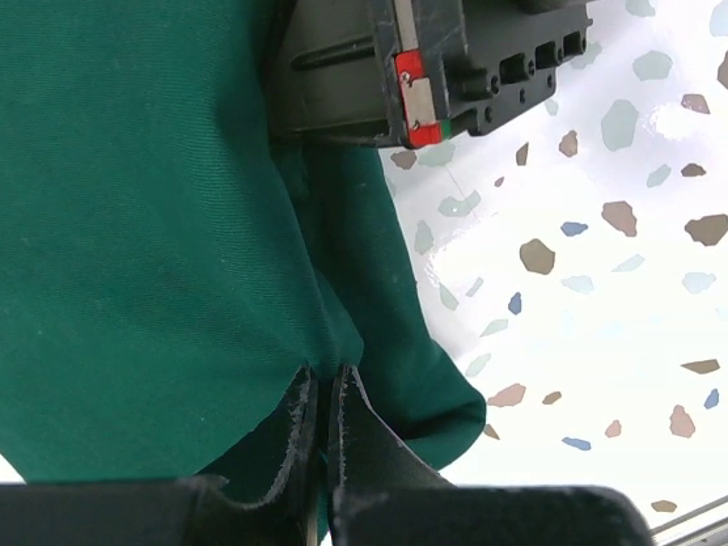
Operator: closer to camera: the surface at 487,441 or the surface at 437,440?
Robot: the surface at 437,440
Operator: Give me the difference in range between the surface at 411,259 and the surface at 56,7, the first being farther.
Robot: 7.4cm
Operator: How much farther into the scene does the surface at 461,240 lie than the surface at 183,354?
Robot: 3.9cm
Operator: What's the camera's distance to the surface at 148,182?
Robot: 18.1cm
